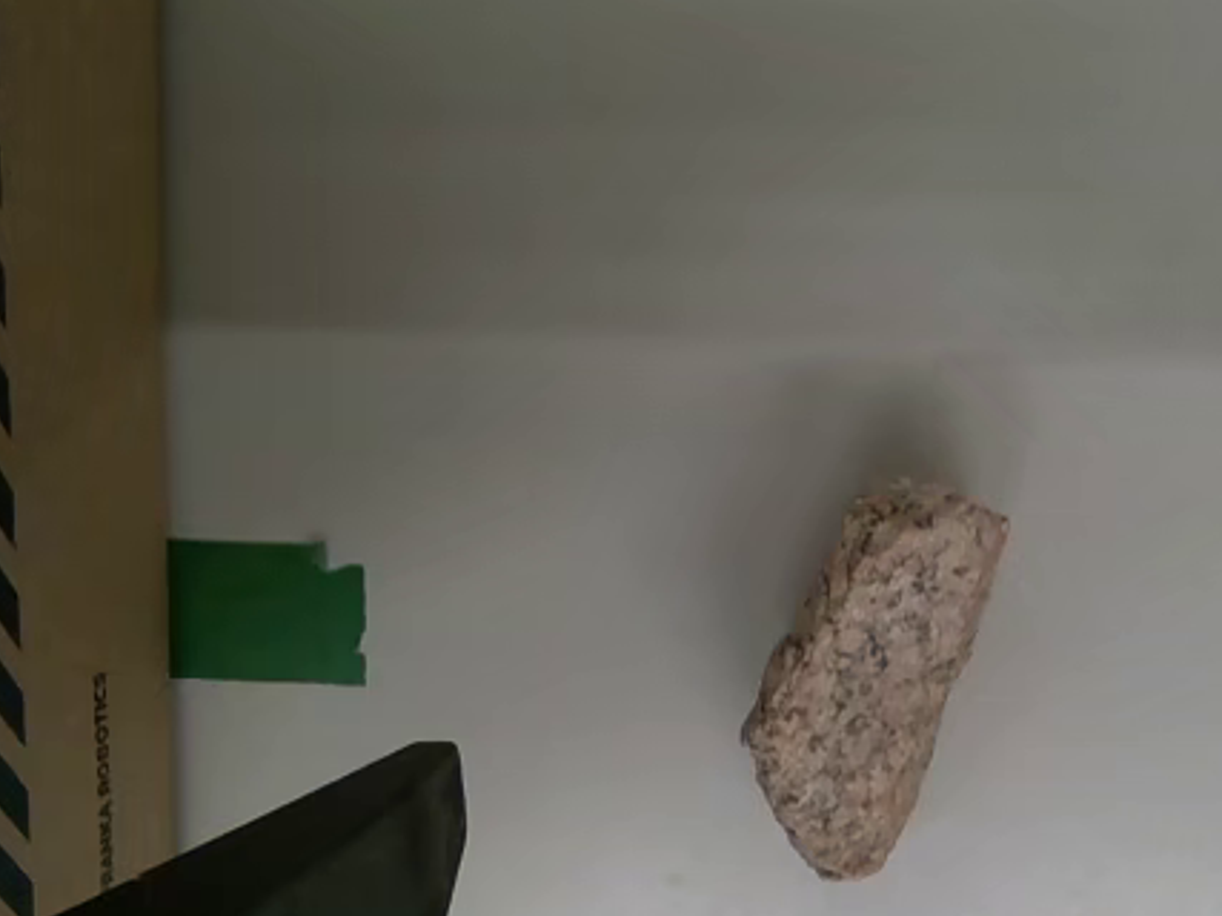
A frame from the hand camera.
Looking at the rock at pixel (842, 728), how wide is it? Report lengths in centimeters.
Edge to edge, the rock at pixel (842, 728) spans 2.8 cm.
